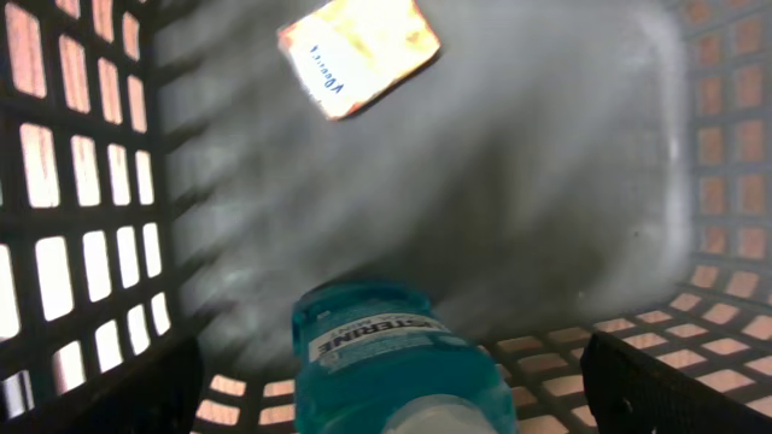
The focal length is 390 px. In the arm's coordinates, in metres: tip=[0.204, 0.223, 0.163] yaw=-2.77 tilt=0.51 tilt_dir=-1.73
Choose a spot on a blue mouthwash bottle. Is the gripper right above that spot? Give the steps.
Blue mouthwash bottle: pixel (395, 379)
Going straight down, the gripper lands at: (320, 269)
Gap right in the picture ~ 0.007 m
Gap up in the picture ~ -0.012 m
Picture right, in the arm's axes = (cos(yaw), sin(yaw)) = (cos(-2.77), sin(-2.77)) = (-0.932, -0.363)
Picture up, in the arm's axes = (-sin(yaw), cos(yaw)) = (0.363, -0.932)
Move = gap right * picture right + gap up * picture up = 0.007 * (-0.932, -0.363) + (-0.012) * (0.363, -0.932) = (-0.011, 0.009) m
Target = tip + move = (0.204, 0.223) + (-0.011, 0.009) = (0.193, 0.232) m
Length of the move = sqrt((-0.011)**2 + 0.009**2) = 0.014 m
Lined up (within 0.02 m)? 0.014 < 0.02, so yes
